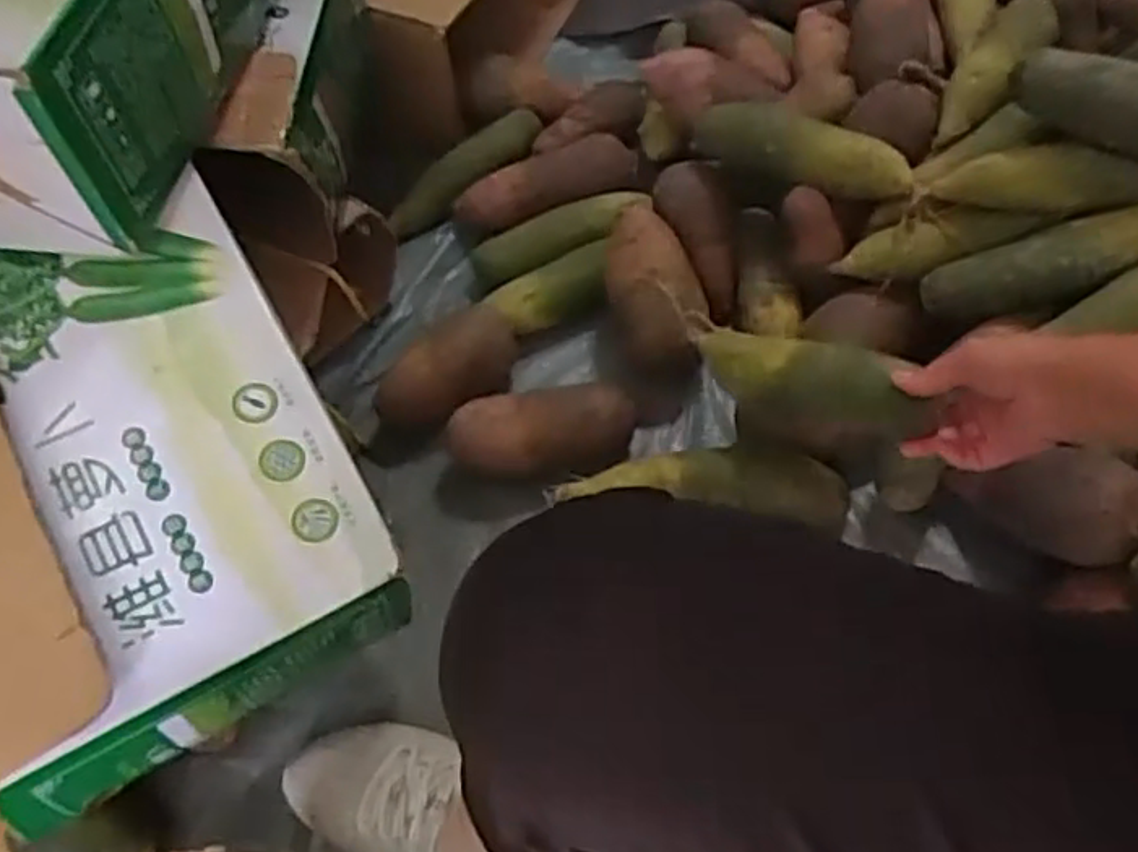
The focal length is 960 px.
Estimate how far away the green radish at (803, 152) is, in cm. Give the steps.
Edges: (693, 121), (914, 185)
Actual size ~ 19.9 cm
Size in pixels = sqrt((914 - 693)**2 + (185 - 121)**2) = 230 px
Distance from the camera = focal length * actual size / size in pixels = 960 * 19.9 / 230 = 83.1 cm
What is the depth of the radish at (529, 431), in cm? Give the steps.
Edges: (444, 445), (638, 423)
Actual size ~ 16.0 cm
Size in pixels = sqrt((638 - 444)**2 + (445 - 423)**2) = 195 px
Distance from the camera = focal length * actual size / size in pixels = 960 * 16.0 / 195 = 78.8 cm
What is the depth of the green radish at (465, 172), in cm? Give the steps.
Edges: (390, 228), (537, 114)
Actual size ~ 18.7 cm
Size in pixels = sqrt((537 - 390)**2 + (228 - 114)**2) = 186 px
Distance from the camera = focal length * actual size / size in pixels = 960 * 18.7 / 186 = 96.5 cm
